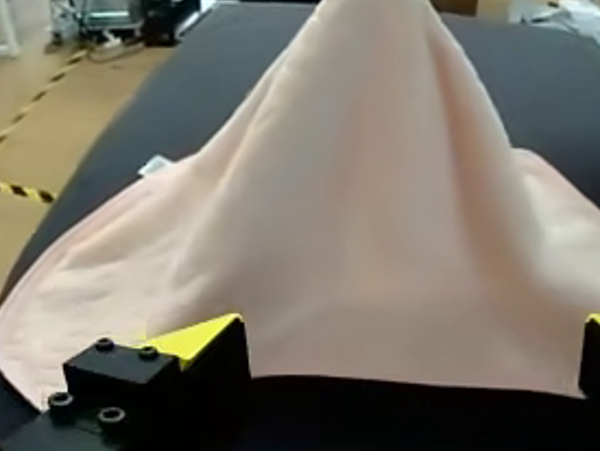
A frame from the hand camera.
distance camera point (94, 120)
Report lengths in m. 1.889 m
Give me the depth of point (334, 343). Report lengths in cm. 31.7 cm
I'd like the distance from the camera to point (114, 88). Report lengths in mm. 2055 mm
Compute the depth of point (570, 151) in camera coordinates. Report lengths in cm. 44.1 cm
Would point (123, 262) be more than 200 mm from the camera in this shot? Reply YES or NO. YES
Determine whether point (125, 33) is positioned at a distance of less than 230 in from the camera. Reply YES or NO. YES
